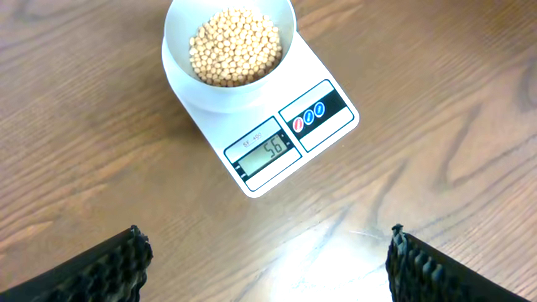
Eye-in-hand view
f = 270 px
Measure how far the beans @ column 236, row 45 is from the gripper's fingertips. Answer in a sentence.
It measures 9.2 inches.
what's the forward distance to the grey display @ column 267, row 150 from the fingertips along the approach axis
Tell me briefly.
Something like 7.6 inches.
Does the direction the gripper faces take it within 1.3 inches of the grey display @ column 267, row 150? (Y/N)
N
